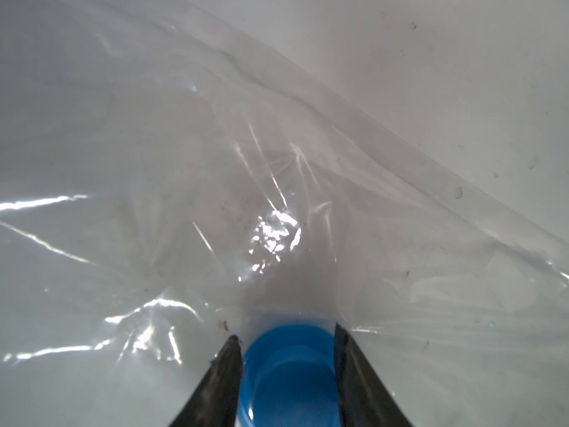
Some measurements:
- Need depth of the point at (389,401) from the camera. No need to be exact.
- 6 cm
- What is the distance between the point at (524,142) and the point at (143,259), measured point to point? No need to be exact.
- 20 cm
- In terms of distance from the camera, does the point at (225,349) exceed the point at (493,40)?
- no
- Measure the point at (225,349) to the point at (389,401), straight line. No need to be exact.
- 5 cm
- what is distance between the point at (391,286) and the point at (493,40)
No need to be exact.
- 13 cm
- Let me know the depth of the point at (524,142). No need to be exact.
- 12 cm
- What's the camera's distance to the point at (397,172)? No need to be exact.
- 12 cm
